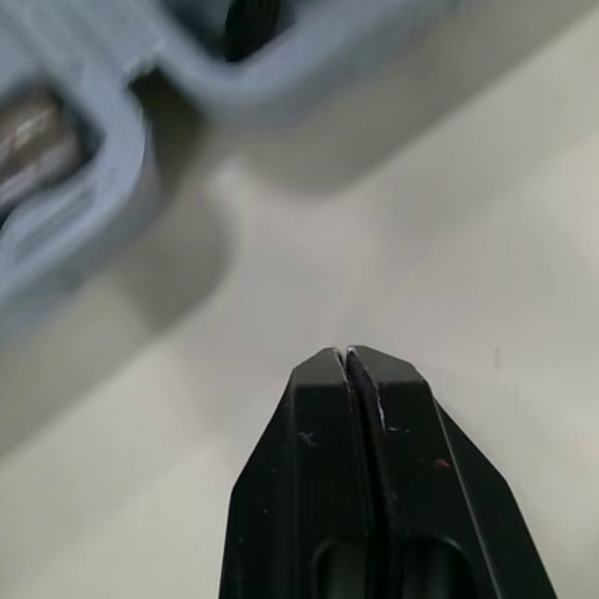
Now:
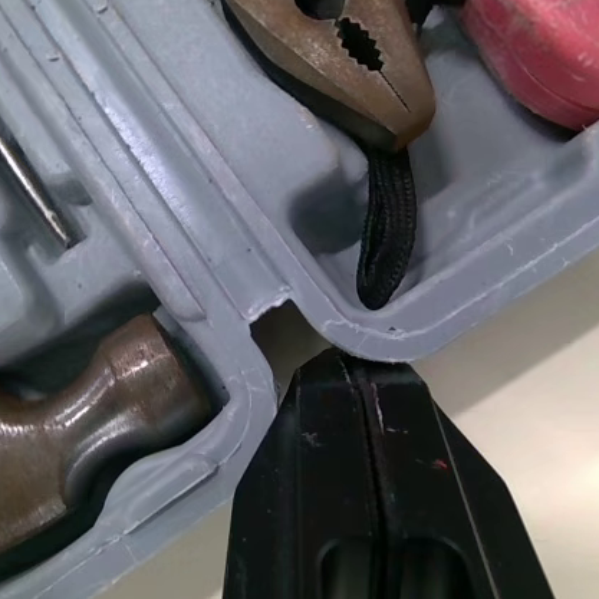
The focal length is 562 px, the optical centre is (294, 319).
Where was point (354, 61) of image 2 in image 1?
out of view
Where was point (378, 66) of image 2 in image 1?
out of view
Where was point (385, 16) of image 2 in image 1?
out of view
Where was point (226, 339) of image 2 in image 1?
[100, 96]
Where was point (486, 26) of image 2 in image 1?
out of view
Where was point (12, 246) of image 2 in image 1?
out of view
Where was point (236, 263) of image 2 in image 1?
[110, 38]
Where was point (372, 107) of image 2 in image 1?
out of view
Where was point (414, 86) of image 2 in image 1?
out of view
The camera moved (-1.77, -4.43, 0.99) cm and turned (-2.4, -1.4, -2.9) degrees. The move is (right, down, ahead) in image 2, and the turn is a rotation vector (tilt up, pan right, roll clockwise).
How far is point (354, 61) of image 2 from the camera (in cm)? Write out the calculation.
Match in image 1: out of view, so can't triangulate
Estimated depth: about 8.6 cm
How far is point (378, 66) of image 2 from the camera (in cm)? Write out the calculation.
Match in image 1: out of view, so can't triangulate
Estimated depth: about 8.5 cm
